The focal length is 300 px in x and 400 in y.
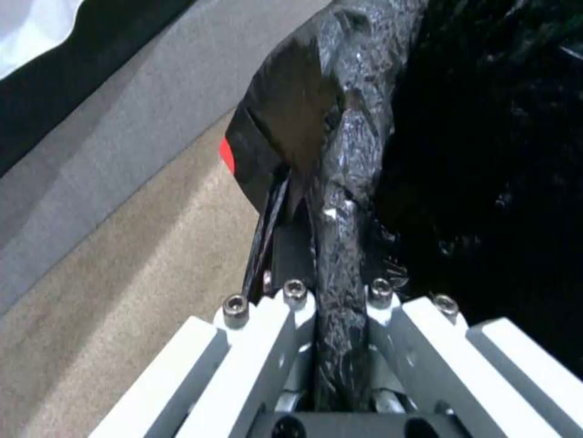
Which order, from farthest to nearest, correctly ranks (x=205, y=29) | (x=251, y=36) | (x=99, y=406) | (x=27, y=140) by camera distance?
(x=251, y=36), (x=205, y=29), (x=99, y=406), (x=27, y=140)

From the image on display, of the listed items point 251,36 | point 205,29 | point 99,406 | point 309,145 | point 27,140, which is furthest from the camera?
point 251,36

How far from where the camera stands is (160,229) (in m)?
0.484

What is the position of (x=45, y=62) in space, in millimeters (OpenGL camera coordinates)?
(-235, 112, -280)

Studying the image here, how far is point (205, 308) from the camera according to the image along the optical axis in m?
0.434

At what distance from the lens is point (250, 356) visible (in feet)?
0.240

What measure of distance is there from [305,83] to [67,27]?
25.3 cm

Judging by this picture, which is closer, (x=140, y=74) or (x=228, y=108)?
(x=140, y=74)

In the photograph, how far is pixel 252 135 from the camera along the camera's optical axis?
167mm

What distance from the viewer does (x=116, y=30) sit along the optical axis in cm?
33.9

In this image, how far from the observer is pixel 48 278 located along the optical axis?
44.1cm

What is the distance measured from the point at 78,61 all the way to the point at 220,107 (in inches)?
10.80

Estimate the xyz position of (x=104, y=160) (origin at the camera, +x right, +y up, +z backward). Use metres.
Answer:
(-0.271, 0.063, -0.427)

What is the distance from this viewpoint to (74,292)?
0.436 m

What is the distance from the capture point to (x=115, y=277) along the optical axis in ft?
1.470

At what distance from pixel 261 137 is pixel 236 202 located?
0.359 m

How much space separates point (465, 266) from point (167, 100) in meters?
0.442

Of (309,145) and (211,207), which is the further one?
(211,207)

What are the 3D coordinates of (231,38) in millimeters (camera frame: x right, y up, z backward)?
(-103, 234, -511)

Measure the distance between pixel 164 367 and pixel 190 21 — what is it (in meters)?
0.455

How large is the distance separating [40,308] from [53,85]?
0.859ft

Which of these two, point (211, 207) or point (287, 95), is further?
point (211, 207)

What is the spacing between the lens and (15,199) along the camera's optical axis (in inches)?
13.89
